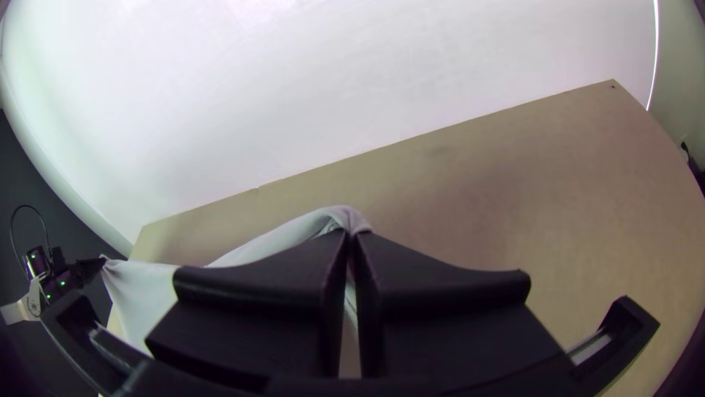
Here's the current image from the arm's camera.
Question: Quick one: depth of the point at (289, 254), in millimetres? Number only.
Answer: 65

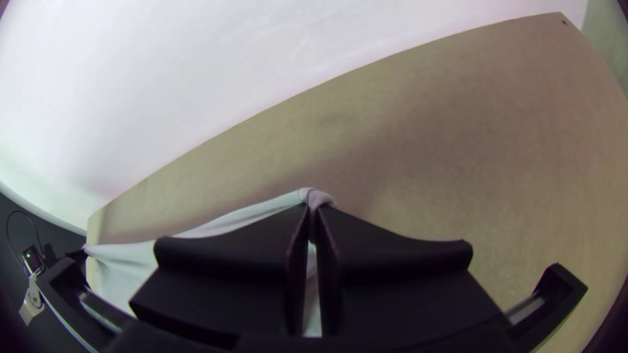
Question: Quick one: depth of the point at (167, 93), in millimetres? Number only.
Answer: 185

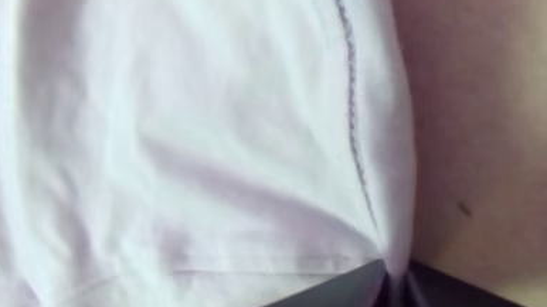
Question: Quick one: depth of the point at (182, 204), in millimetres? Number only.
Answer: 139

